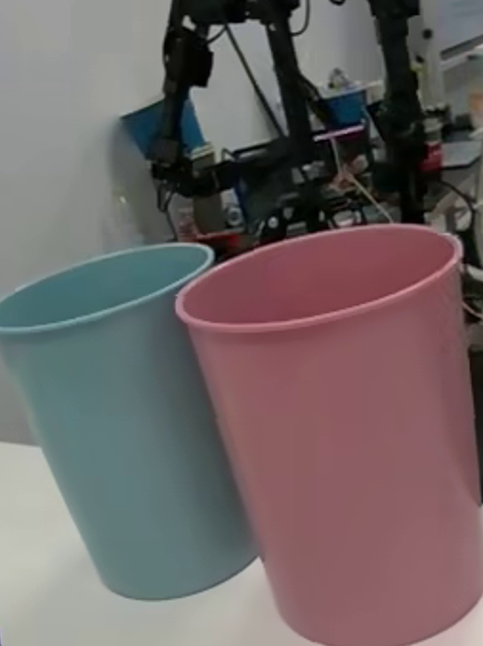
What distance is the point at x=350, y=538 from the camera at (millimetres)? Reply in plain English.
The point at x=350, y=538 is at a depth of 406 mm.

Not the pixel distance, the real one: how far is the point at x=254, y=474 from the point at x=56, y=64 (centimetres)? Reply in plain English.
The straight-line distance between the point at x=254, y=474 and the point at x=56, y=64 is 177.2 cm.

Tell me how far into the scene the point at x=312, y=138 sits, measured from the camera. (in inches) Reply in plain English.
Looking through the camera, the point at x=312, y=138 is about 39.9 in away.

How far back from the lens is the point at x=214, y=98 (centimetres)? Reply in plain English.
Relative to the camera, the point at x=214, y=98 sits at a depth of 245.1 cm.

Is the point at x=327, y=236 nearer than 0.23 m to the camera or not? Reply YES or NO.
NO

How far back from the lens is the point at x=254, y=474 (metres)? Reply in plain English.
From the viewpoint of this photo, the point at x=254, y=474 is 0.421 m away.

